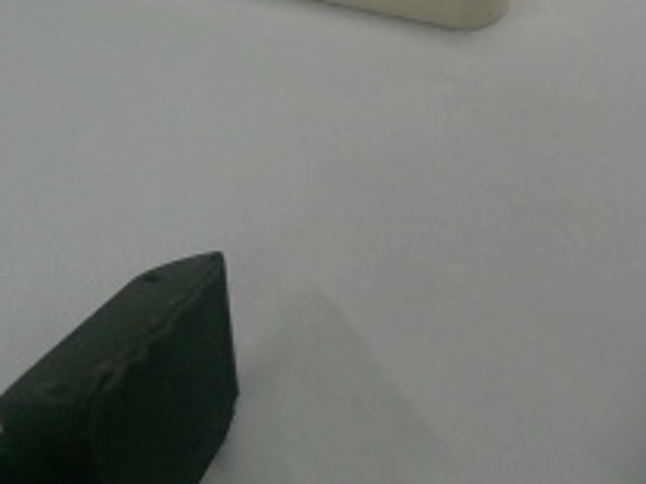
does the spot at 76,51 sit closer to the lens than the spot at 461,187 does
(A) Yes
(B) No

(B) No

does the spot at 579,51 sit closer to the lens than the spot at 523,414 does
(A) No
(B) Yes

(A) No

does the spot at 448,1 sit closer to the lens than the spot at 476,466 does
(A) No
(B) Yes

(A) No

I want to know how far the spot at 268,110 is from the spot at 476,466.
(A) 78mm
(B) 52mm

(A) 78mm

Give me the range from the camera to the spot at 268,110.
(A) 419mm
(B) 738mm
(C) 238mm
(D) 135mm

(D) 135mm

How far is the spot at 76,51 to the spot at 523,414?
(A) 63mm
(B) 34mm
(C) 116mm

(C) 116mm

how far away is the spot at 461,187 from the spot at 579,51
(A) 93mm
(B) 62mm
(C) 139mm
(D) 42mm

(D) 42mm

